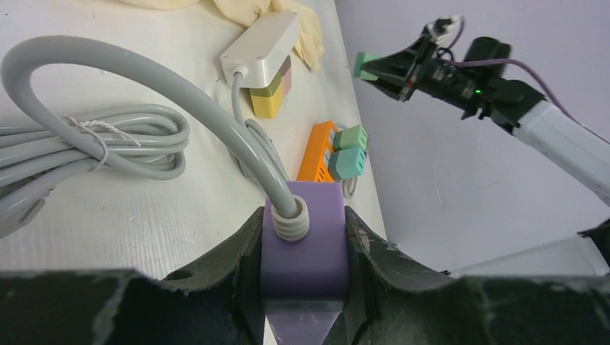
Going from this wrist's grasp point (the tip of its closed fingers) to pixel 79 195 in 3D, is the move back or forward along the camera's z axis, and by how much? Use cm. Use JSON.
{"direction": "forward", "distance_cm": 3.7}

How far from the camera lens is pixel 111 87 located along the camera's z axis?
218mm

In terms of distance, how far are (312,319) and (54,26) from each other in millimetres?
232

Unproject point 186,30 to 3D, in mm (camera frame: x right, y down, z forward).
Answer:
(-118, -138, 296)

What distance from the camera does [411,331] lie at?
0.05 m

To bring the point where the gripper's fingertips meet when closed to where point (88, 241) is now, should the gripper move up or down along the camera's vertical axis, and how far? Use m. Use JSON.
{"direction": "down", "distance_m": 0.022}

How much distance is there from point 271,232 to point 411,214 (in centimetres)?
75.0

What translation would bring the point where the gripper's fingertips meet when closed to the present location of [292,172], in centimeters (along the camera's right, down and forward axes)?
(-2.1, -2.1, 27.0)

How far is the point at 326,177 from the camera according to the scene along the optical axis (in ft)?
1.44

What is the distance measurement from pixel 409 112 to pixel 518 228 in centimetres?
37.1

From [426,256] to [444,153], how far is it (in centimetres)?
26.7

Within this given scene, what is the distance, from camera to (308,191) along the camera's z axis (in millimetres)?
130

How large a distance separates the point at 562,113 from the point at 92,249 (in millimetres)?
587

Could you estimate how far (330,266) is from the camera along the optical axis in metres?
0.11

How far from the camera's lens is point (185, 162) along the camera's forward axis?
0.796ft

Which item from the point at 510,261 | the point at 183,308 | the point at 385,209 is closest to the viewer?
the point at 183,308

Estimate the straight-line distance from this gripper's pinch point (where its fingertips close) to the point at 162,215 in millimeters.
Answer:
138

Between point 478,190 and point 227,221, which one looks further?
point 478,190

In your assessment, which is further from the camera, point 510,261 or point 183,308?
point 510,261

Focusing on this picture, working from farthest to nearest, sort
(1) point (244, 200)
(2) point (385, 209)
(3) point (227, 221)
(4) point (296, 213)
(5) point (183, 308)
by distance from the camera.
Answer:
1. (2) point (385, 209)
2. (1) point (244, 200)
3. (3) point (227, 221)
4. (4) point (296, 213)
5. (5) point (183, 308)

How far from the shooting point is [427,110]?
77.9 centimetres

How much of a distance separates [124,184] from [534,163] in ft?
2.57

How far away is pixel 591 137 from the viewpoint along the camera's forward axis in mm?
434

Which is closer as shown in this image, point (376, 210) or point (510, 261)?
point (510, 261)

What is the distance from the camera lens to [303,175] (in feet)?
1.39

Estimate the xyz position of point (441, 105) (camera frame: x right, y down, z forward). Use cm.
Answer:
(32.5, -16.9, 76.4)

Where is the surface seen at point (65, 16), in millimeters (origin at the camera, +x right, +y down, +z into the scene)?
(-159, -102, 201)
